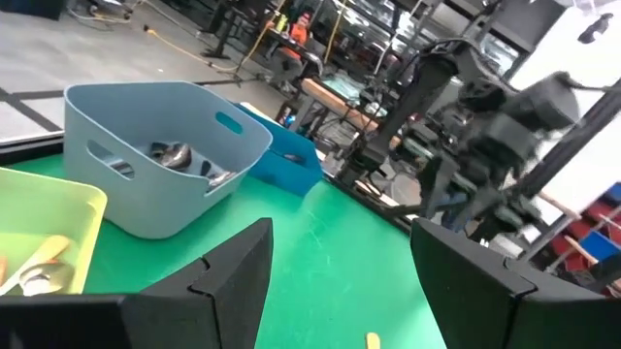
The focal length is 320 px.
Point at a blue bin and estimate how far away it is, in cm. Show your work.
Pixel: (123, 116)
Opposite edges: (64, 159), (258, 159)
Span in the image = 258 - 64 = 194 px
Actual span ≈ 26.3 cm
Distance = focal length * actual span / span in the image = 320 * 26.3 / 194 = 43.4 cm
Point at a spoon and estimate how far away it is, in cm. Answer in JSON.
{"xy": [46, 277], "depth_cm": 26.9}
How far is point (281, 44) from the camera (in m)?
3.916
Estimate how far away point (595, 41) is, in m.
3.688
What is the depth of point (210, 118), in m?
0.558
